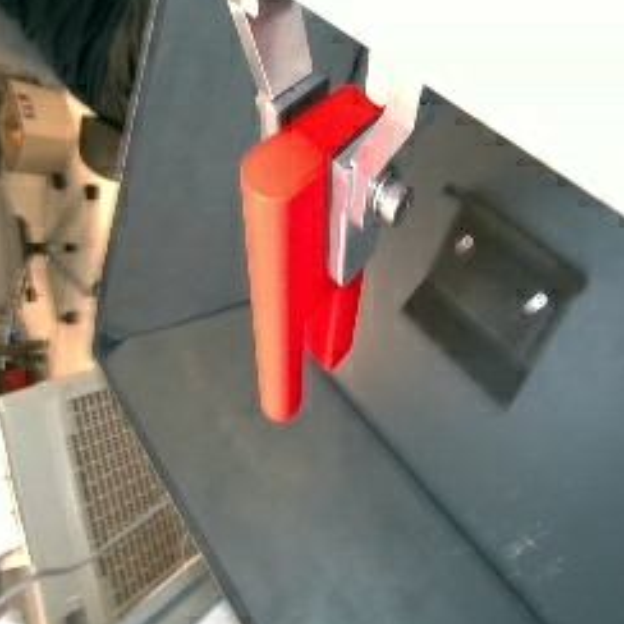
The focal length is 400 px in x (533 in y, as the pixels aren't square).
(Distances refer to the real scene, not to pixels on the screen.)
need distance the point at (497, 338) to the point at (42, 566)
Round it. Looks like 0.93 m.
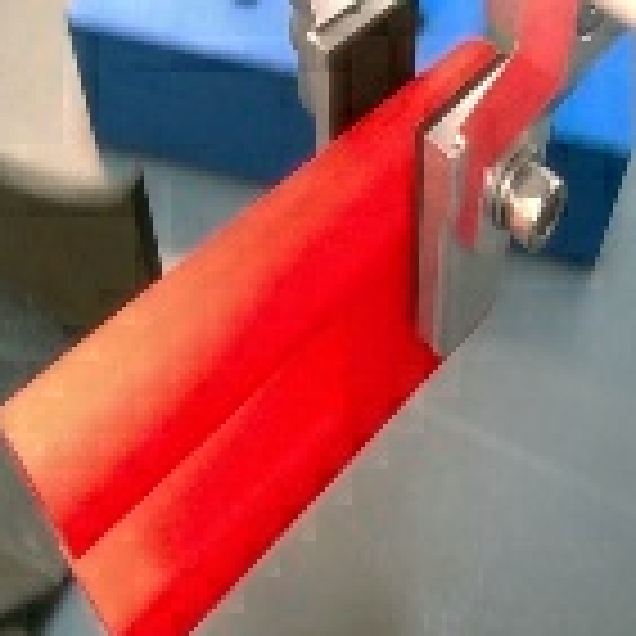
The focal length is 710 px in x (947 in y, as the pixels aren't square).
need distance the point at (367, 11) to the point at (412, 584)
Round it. Looks like 0.15 m.
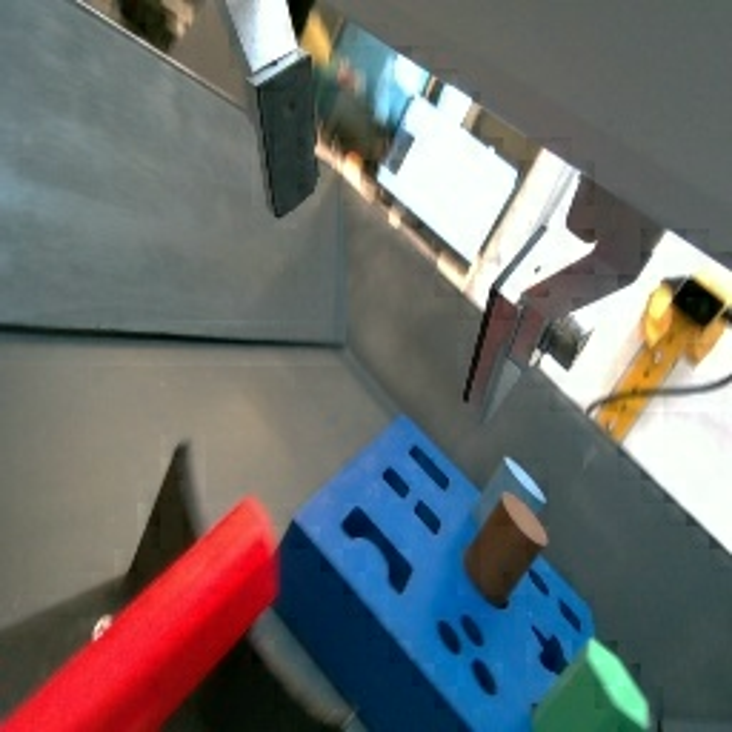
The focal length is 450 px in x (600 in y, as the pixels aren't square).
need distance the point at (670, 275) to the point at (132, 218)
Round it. Looks like 0.59 m.
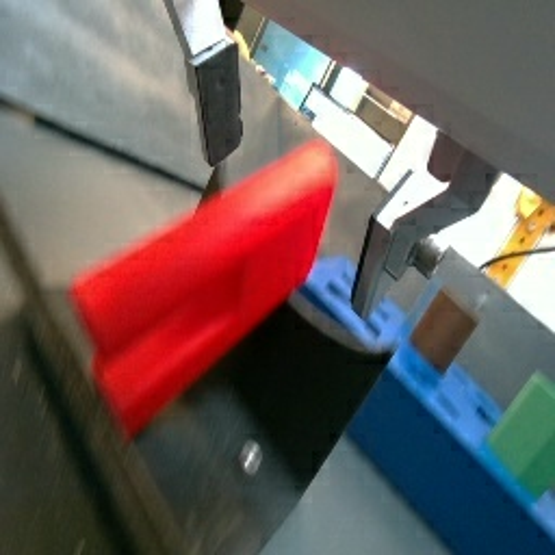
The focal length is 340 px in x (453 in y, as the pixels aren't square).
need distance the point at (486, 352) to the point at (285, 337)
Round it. Looks like 0.45 m.
